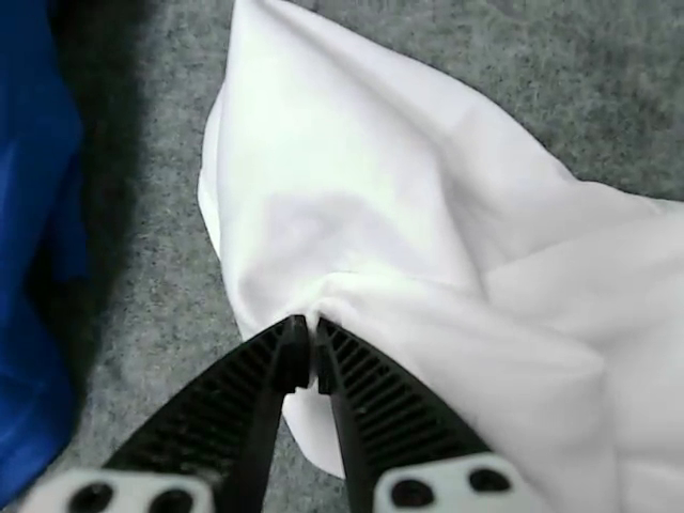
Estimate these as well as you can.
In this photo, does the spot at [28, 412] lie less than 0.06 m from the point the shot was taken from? no
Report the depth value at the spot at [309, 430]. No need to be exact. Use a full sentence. The depth at the spot at [309, 430] is 0.13 m.
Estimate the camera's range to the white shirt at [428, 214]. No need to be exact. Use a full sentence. The distance between the lens and the white shirt at [428, 214] is 0.12 m.
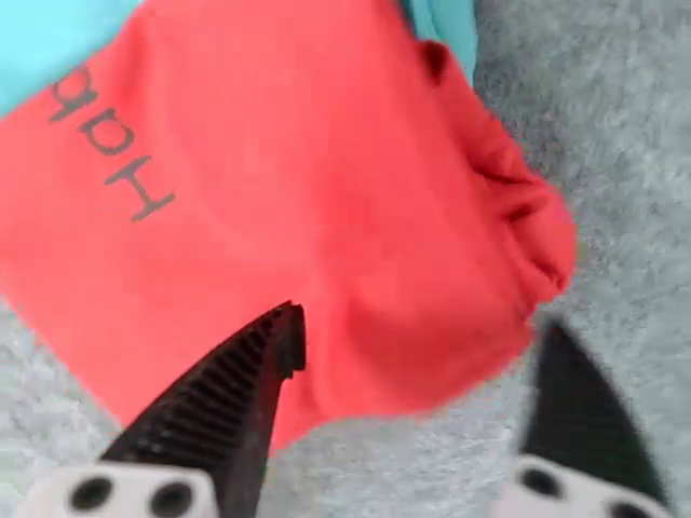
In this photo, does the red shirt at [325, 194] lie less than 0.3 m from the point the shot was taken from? yes
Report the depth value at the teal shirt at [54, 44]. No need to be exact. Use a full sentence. The depth at the teal shirt at [54, 44] is 0.14 m.
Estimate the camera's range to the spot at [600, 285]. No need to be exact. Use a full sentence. The distance between the lens and the spot at [600, 285] is 0.19 m.
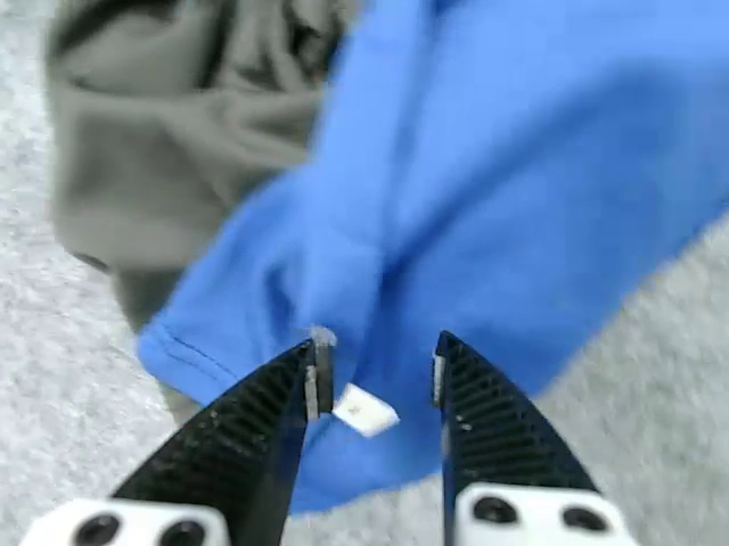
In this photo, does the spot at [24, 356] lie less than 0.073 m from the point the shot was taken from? no
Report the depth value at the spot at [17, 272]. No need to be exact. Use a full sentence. The depth at the spot at [17, 272] is 0.18 m.
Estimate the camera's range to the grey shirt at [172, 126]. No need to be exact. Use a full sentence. The distance between the lens and the grey shirt at [172, 126] is 0.17 m.
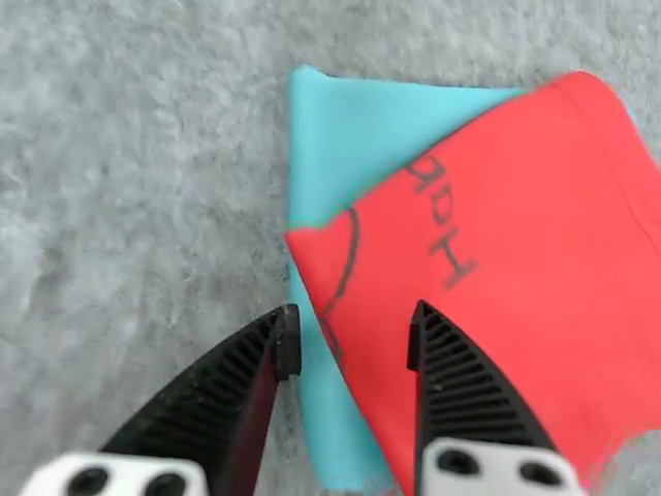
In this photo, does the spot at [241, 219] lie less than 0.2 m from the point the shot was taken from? yes
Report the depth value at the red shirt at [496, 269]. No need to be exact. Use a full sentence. The depth at the red shirt at [496, 269] is 0.18 m.
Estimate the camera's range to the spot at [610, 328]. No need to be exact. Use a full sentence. The distance between the lens and the spot at [610, 328] is 0.20 m.
